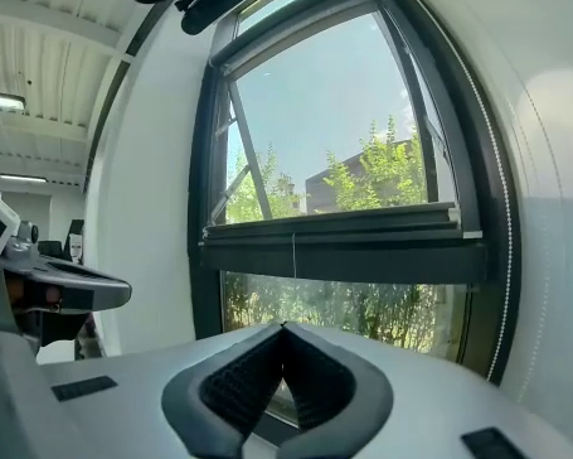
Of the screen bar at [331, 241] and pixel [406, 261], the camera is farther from the screen bar at [331, 241].
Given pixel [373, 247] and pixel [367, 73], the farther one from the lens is pixel [367, 73].
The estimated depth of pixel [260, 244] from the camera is 47 centimeters.
